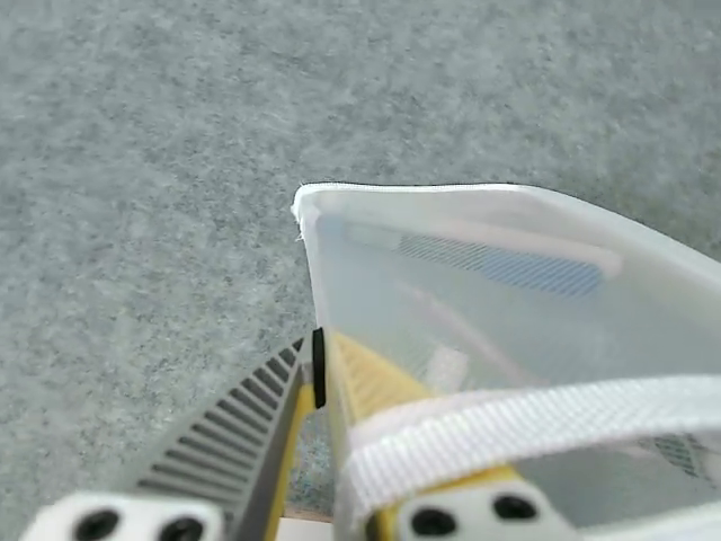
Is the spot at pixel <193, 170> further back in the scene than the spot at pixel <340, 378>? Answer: yes
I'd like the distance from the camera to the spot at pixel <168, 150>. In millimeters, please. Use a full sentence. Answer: Relative to the camera, the spot at pixel <168, 150> sits at a depth of 265 millimetres.
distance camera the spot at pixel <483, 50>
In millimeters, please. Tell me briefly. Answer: The depth of the spot at pixel <483, 50> is 276 millimetres.
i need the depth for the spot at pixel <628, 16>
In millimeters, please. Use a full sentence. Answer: The distance from the camera to the spot at pixel <628, 16> is 282 millimetres.
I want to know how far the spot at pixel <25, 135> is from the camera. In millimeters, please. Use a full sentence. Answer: Seen from the camera, the spot at pixel <25, 135> lies at a depth of 259 millimetres.
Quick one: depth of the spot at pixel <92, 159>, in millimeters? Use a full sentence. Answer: The spot at pixel <92, 159> appears at a camera distance of 262 millimetres.
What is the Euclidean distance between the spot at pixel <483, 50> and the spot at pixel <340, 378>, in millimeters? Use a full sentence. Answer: The spot at pixel <483, 50> and the spot at pixel <340, 378> are 244 millimetres apart.
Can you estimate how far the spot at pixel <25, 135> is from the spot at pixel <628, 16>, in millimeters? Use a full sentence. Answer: As the crow flies, the spot at pixel <628, 16> to the spot at pixel <25, 135> is 325 millimetres.
